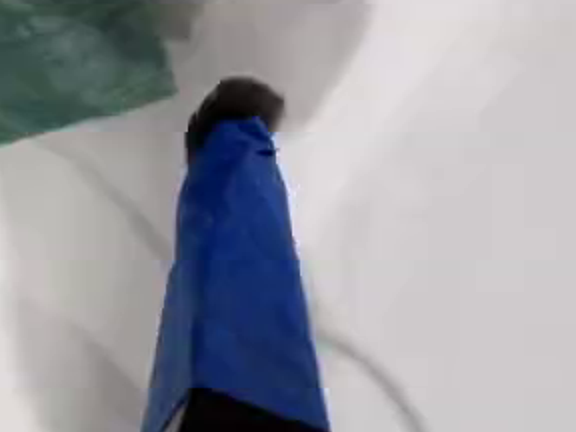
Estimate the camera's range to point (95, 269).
Roughly 23.8 cm from the viewpoint.
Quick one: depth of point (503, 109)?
Around 17.7 cm.
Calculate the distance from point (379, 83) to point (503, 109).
Estimated: 2.2 cm.
